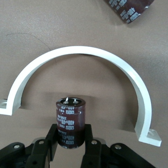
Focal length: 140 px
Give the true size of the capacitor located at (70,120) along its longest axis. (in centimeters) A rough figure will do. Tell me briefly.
Judging from the image, the capacitor located at (70,120) is about 5 cm long.

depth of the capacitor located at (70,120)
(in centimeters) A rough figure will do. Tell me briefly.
The camera sees the capacitor located at (70,120) at a depth of 13 cm.

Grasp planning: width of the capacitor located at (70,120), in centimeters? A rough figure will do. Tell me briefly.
The estimated width of the capacitor located at (70,120) is 3 cm.

